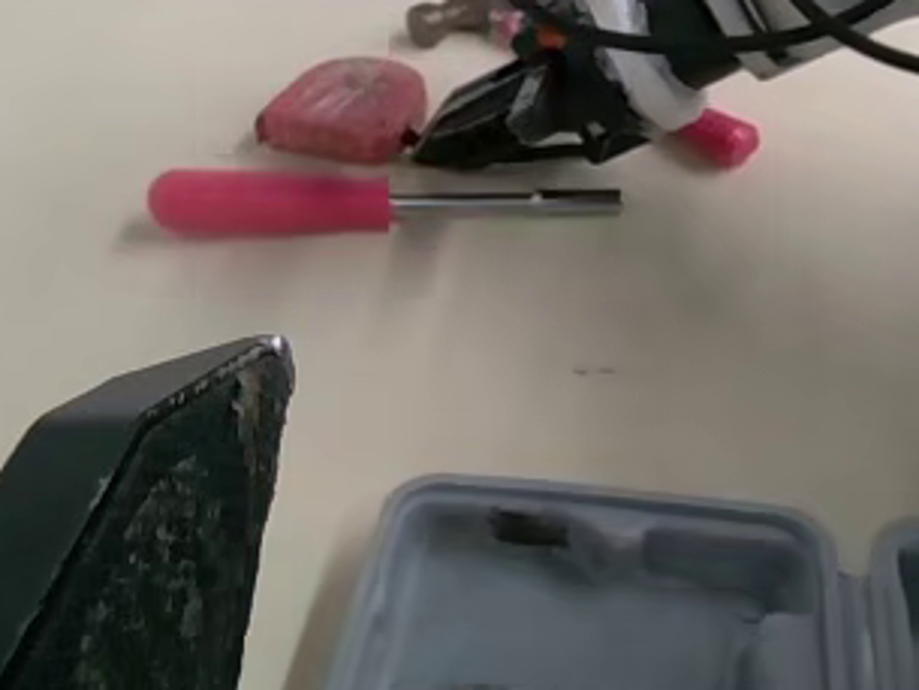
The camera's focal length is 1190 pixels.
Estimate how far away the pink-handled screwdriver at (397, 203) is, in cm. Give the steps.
Physical size ≈ 17.2 cm
Edges: (149, 203), (619, 203)
Size in pixels = 619 − 149 = 470 px
Depth = focal length × physical size ÷ size in pixels = 1190 × 17.2 ÷ 470 = 43.5 cm
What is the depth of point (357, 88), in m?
0.480
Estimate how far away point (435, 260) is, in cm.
41.8
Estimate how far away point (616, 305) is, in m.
0.397
